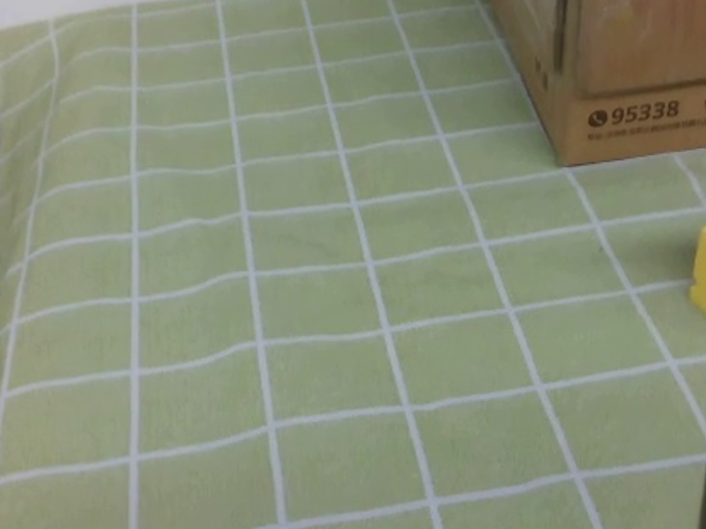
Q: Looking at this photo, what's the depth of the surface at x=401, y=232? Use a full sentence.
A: Looking through the camera, the surface at x=401, y=232 is about 44.2 cm away.
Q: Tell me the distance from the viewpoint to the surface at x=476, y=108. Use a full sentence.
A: Looking through the camera, the surface at x=476, y=108 is about 51.1 cm away.
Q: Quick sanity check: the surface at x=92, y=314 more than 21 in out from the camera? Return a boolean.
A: false
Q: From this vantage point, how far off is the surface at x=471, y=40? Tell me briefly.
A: The surface at x=471, y=40 sits 56.3 cm from the camera.
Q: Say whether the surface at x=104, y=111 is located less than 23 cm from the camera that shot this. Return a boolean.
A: false
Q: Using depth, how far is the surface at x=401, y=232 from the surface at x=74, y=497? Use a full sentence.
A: In the real scene, the surface at x=401, y=232 and the surface at x=74, y=497 are separated by 17.3 cm, point to point.
